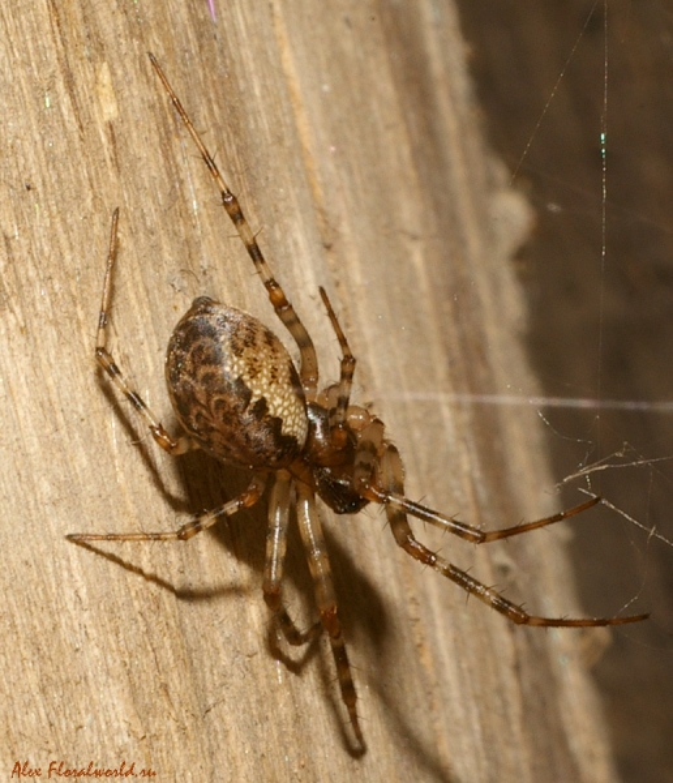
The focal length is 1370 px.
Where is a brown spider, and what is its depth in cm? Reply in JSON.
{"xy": [292, 441], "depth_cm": 3.9}
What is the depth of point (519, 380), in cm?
5.2
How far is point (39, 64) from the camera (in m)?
0.04
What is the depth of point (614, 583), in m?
0.05
